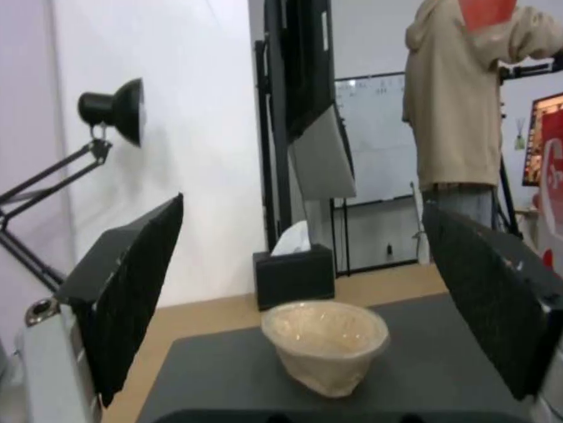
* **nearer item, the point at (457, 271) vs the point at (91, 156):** The point at (457, 271).
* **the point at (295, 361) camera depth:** 416 millimetres.
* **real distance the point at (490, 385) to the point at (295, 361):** 270 millimetres.
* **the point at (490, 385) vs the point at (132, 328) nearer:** The point at (132, 328).
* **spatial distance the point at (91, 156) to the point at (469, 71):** 1440 millimetres.
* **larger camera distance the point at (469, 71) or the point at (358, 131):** The point at (358, 131).
